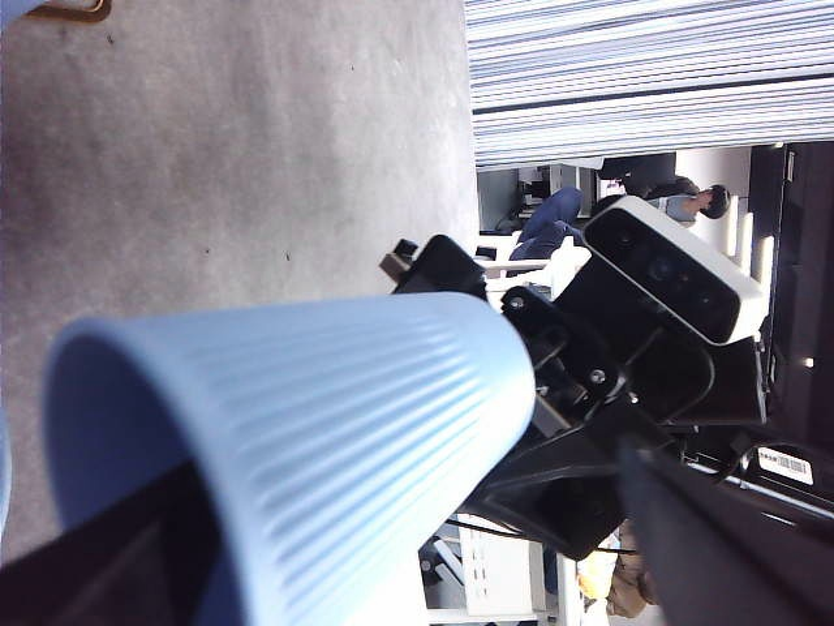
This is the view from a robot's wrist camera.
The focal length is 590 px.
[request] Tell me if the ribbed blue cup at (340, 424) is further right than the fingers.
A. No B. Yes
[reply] A. No
